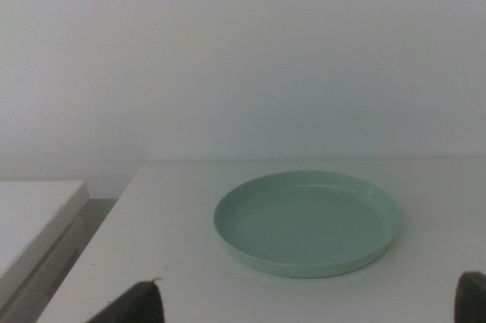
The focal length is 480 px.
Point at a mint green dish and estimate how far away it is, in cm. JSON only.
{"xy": [307, 222], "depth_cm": 48.2}
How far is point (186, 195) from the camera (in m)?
0.55
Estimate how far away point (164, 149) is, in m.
0.63
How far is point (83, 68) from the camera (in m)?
0.58
